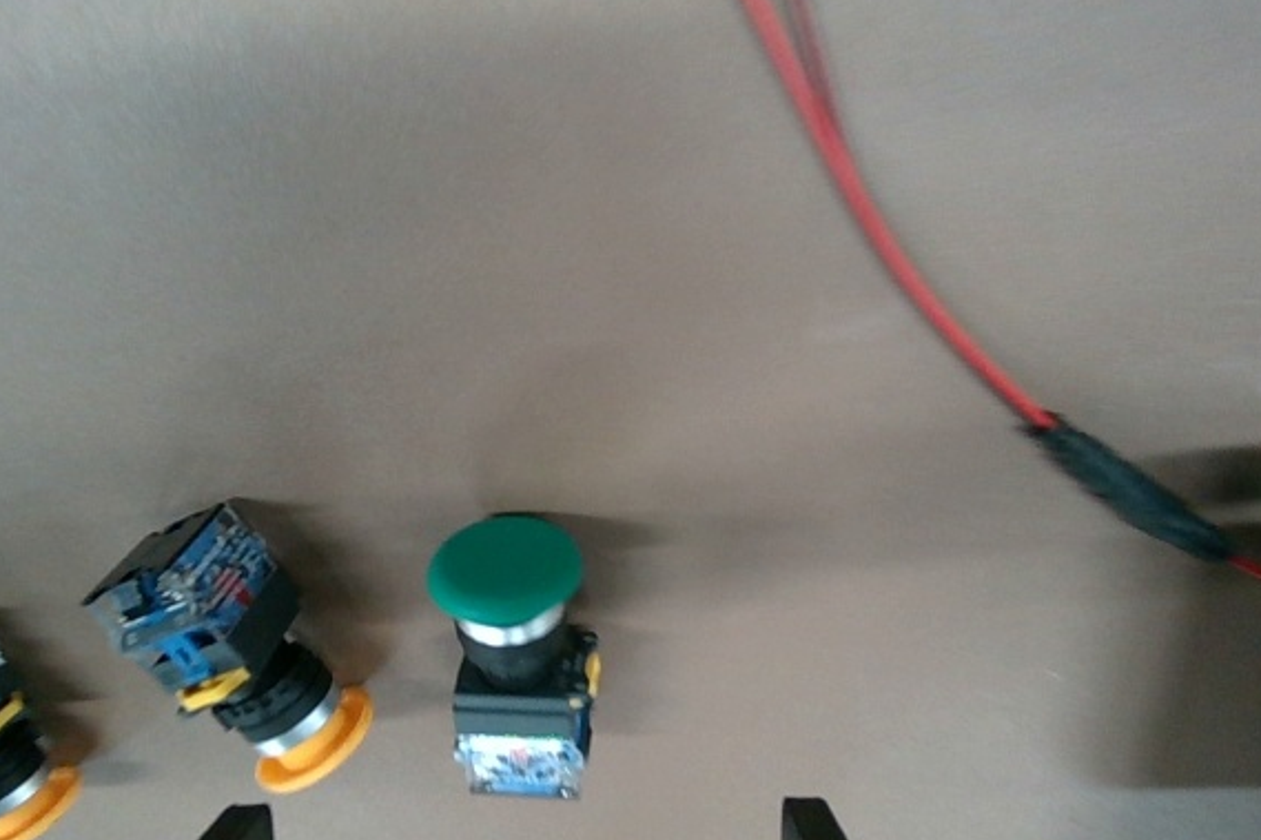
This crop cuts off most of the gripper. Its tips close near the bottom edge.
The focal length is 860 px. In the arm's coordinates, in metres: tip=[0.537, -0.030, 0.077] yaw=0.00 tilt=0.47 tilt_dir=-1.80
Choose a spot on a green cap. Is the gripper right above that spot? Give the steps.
Green cap: pixel (506, 568)
Where the gripper would land: (584, 560)
Offset right in the picture: about -0.017 m
Offset up in the picture: about 0.011 m
Picture right, in the arm's axes = (cos(yaw), sin(yaw)) = (cos(0.00), sin(0.00)) = (1.000, 0.000)
Picture up, in the arm's axes = (-sin(yaw), cos(yaw)) = (0.000, 1.000)
Move = offset right * picture right + offset up * picture up = -0.017 * (1.000, 0.000) + 0.011 * (0.000, 1.000) = (-0.017, 0.011) m
New position = tip + move = (0.537, -0.030) + (-0.017, 0.011) = (0.520, -0.019) m
Distance to move = sqrt((-0.017)^2 + 0.011^2) = 0.02025 m
Lined up (within 0.02 m)? 0.02025 >= 0.02, so no
